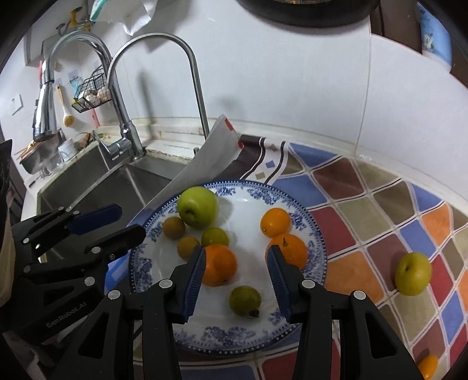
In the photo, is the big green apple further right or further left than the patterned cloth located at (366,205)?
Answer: left
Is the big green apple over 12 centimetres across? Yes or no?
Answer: no
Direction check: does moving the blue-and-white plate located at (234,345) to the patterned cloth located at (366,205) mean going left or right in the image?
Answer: right
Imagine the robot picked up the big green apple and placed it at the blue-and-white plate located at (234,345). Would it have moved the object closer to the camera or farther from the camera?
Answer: closer
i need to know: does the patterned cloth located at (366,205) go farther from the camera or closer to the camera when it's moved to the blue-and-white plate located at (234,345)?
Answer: closer
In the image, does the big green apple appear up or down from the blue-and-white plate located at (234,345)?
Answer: up
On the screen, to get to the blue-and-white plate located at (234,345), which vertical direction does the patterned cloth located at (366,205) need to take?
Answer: down
